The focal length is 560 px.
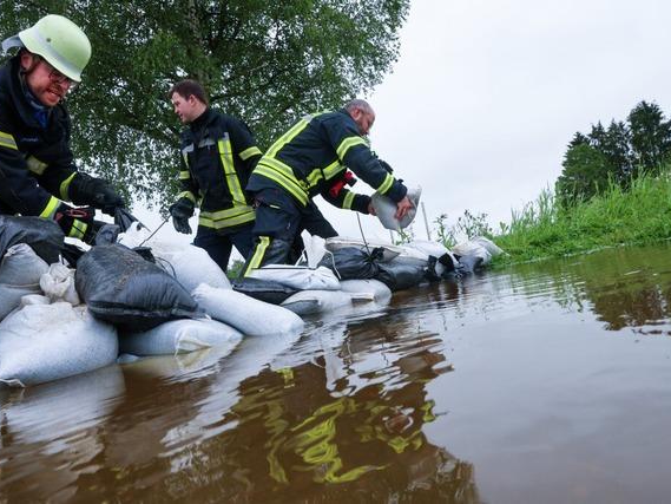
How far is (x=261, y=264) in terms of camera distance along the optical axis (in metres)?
3.77

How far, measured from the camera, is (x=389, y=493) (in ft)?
1.92

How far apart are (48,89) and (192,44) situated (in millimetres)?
8346

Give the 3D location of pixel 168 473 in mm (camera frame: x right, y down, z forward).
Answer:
(-226, 299, 753)

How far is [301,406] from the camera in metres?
0.99

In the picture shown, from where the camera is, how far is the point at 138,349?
244cm

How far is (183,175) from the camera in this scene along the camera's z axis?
4.63 metres

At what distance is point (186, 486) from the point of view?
2.29ft

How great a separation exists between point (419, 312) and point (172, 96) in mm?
2877

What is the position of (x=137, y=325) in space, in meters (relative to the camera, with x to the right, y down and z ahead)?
(-0.85, 0.31, 2.39)

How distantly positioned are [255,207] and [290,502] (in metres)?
3.75

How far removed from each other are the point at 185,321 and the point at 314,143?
218 cm

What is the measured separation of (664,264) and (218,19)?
10310mm

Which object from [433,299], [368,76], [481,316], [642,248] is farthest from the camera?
[368,76]

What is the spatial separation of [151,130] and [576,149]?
56.3m

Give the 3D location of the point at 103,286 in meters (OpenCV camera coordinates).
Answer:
(-0.96, 0.14, 2.31)

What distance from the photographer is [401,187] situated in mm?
4259

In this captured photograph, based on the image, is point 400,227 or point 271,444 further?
point 400,227

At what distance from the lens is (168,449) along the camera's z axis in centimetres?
87

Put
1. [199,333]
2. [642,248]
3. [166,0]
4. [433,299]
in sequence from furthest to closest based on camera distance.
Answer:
[166,0], [642,248], [433,299], [199,333]

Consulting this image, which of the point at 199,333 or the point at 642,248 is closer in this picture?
the point at 199,333

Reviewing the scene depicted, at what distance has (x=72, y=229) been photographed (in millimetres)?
3098

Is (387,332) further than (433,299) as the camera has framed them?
No
